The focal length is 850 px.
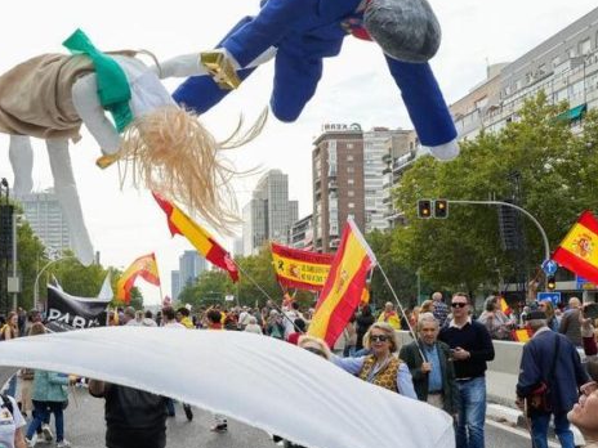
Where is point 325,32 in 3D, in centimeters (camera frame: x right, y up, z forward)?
(9, 68, 311)

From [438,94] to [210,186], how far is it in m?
0.96

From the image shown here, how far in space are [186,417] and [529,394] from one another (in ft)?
23.1

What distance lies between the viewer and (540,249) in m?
53.6

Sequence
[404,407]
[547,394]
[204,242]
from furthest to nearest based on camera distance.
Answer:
[547,394], [204,242], [404,407]

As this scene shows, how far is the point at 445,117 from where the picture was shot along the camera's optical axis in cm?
332

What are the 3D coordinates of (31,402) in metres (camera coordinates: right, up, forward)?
(-3.83, -2.56, 11.81)

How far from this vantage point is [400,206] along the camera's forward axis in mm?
54082

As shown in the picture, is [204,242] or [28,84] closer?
[28,84]

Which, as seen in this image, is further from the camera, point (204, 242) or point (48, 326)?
point (48, 326)

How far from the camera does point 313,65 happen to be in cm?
322

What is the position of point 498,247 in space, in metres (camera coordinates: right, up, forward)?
(10.85, -1.36, 49.20)

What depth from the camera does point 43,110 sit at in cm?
280

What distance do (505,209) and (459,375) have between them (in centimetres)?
2703

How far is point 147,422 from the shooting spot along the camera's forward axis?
5.03 metres

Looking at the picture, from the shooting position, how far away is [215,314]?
37.4ft

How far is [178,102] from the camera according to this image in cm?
297

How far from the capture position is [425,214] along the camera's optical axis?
73.5ft

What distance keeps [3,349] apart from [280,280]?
9.35 meters

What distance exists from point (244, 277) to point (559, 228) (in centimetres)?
4657

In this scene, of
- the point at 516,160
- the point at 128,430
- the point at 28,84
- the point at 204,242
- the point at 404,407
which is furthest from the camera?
the point at 516,160

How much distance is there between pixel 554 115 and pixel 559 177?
558 centimetres

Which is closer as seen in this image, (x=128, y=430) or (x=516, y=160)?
(x=128, y=430)
